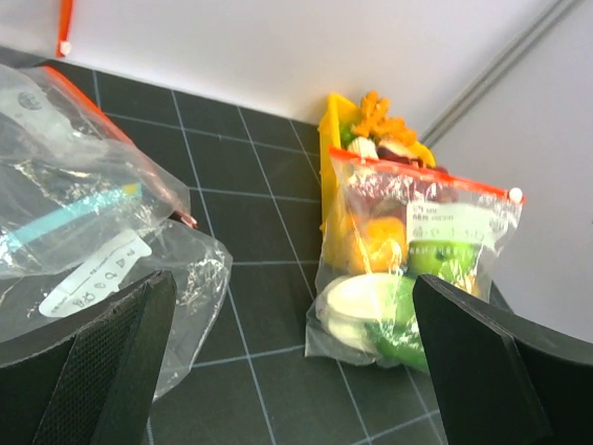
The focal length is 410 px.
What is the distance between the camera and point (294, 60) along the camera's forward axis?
2.199 feet

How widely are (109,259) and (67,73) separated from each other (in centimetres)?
28.2

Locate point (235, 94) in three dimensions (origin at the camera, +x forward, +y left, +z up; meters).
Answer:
(0.670, 0.099, 0.206)

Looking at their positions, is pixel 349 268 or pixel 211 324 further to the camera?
pixel 349 268

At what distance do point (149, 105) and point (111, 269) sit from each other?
27.8 cm

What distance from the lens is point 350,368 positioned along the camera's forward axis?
457 mm

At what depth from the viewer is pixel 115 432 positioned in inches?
3.91

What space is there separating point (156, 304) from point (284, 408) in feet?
0.974

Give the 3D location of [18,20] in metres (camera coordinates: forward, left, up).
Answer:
(0.459, 0.305, 0.221)

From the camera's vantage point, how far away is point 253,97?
2.268ft

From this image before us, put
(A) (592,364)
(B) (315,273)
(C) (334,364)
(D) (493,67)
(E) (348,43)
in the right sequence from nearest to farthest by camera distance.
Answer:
(A) (592,364), (C) (334,364), (B) (315,273), (E) (348,43), (D) (493,67)

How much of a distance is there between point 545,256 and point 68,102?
79.8 centimetres

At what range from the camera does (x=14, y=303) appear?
0.298 metres

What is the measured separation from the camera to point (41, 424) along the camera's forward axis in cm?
7.2

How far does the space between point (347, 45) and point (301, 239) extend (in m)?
0.352

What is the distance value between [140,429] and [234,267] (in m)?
0.345

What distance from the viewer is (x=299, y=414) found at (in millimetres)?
389

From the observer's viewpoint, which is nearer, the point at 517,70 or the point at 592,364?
the point at 592,364

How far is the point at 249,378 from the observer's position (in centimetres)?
38.5

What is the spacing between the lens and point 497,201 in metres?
0.482

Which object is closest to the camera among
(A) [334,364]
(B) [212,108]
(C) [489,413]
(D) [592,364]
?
(D) [592,364]

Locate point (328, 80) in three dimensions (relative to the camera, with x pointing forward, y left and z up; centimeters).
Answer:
(72.9, -5.6, 25.0)

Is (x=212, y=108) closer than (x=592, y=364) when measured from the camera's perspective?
No
